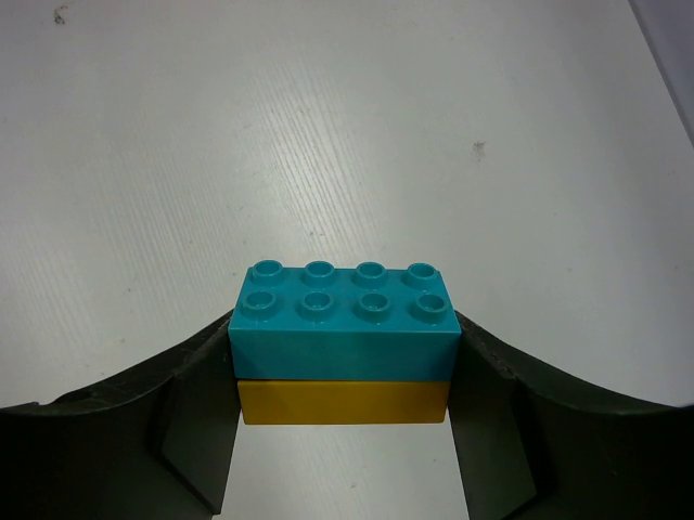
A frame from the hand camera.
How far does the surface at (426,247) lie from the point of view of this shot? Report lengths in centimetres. 36.2 cm
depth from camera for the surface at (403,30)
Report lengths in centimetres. 39.0 cm
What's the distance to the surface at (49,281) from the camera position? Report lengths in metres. 0.289 m
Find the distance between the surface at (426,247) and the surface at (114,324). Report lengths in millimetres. 245 mm
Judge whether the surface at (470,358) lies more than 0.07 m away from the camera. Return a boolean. true
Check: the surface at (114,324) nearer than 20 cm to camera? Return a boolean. false
